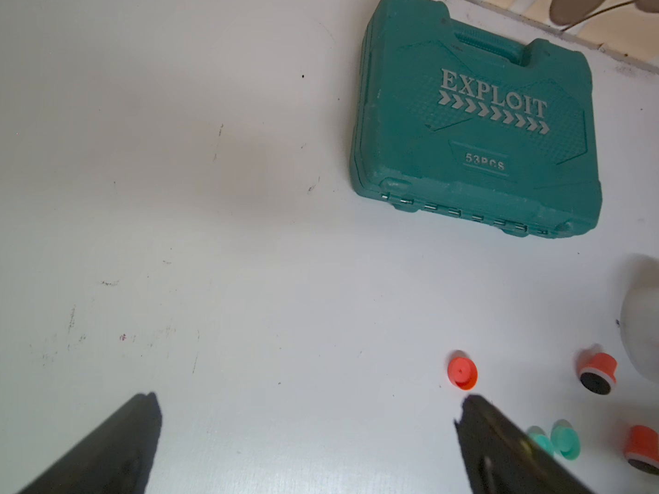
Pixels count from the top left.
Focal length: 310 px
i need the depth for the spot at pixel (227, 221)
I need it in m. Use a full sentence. The range from the camera to the spot at pixel (227, 221) is 0.269 m.
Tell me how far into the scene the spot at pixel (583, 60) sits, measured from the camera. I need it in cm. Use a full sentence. The distance from the camera to the spot at pixel (583, 60) is 34.2 cm.
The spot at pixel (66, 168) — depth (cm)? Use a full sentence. Measured from the camera, the spot at pixel (66, 168) is 24.0 cm away.
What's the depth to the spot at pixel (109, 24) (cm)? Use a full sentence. Relative to the camera, the spot at pixel (109, 24) sits at a depth of 26.8 cm.
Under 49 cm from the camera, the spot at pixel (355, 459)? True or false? true
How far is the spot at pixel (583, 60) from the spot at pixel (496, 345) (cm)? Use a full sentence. As the crow flies, the spot at pixel (583, 60) to the spot at pixel (496, 345) is 29.8 cm.
